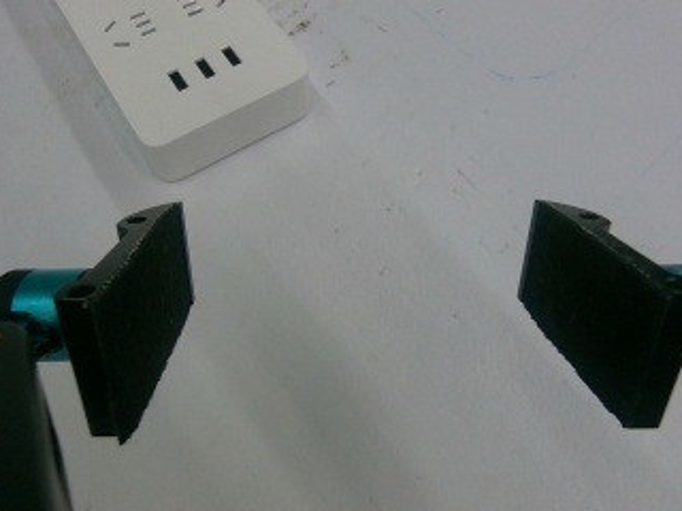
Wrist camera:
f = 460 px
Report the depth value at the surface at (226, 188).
~22.2 centimetres.
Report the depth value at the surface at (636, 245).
~22.8 centimetres.
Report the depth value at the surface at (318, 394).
~18.9 centimetres.
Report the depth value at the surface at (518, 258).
~22.0 centimetres.
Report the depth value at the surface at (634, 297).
~8.1 centimetres.
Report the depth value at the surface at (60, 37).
~24.9 centimetres.
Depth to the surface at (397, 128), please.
~24.3 centimetres.
